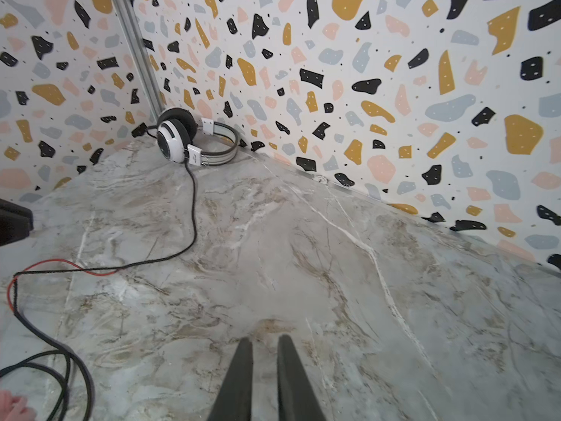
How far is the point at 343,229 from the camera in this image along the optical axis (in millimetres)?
510

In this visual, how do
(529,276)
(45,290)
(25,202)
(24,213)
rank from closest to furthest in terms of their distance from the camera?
(24,213) → (45,290) → (529,276) → (25,202)

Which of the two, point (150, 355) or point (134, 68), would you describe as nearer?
point (150, 355)

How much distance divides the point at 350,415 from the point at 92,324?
39.0 cm

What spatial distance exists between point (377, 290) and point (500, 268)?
21.7 cm

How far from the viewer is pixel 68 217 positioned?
526 millimetres

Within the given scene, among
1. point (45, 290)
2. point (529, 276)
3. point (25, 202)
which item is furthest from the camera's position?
point (25, 202)

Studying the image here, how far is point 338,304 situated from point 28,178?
76.8cm

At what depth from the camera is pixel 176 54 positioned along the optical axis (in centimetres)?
64.5

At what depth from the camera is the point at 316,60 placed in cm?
47.8

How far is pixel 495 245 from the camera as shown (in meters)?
0.508

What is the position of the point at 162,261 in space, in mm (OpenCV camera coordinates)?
(-219, 87, 458)

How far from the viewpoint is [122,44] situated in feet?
2.168

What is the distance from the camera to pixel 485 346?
1.236 ft

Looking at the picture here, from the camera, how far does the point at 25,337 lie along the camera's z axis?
14.57 inches

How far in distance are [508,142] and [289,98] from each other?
383 mm

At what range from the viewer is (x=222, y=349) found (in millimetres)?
365

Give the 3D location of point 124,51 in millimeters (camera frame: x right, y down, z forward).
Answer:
(-436, -415, 672)

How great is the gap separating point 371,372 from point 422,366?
0.070m

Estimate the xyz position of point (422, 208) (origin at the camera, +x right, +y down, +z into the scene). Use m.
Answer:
(0.293, -0.004, 0.547)

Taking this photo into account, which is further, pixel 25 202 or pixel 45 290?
pixel 25 202

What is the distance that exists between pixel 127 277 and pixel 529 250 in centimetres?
71.5

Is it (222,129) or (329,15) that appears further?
(222,129)
